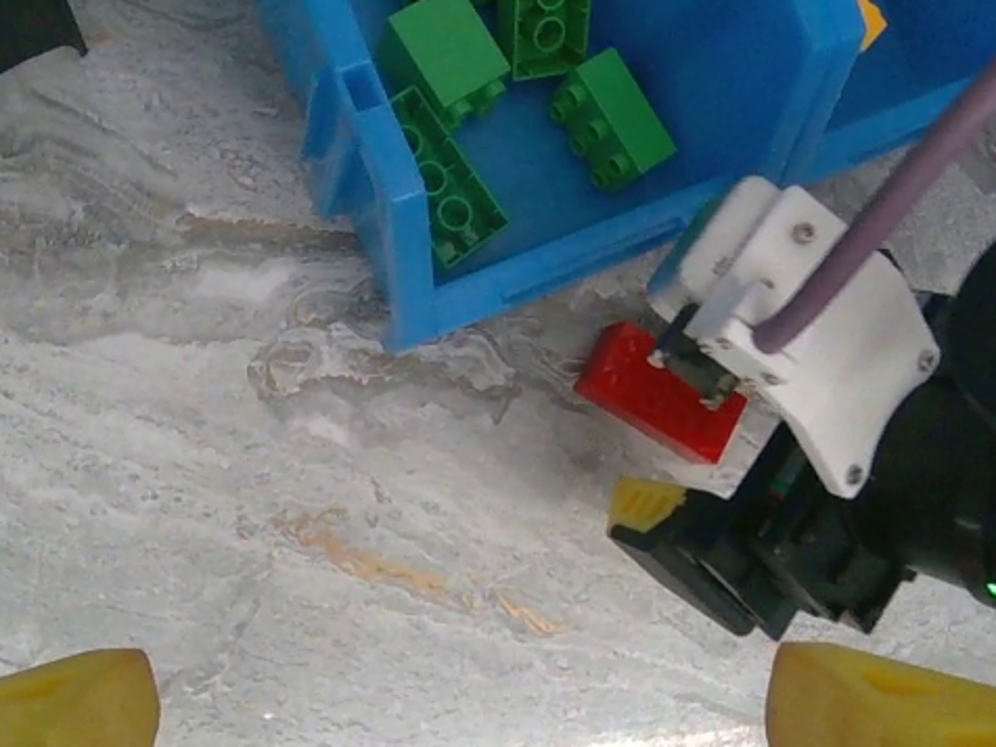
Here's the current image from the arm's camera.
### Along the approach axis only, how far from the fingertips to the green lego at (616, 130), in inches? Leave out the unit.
10.2

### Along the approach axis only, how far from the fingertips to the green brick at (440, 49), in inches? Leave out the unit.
10.1

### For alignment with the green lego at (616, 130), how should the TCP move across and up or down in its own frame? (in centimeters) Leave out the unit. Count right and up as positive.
[6.1, 2.4]

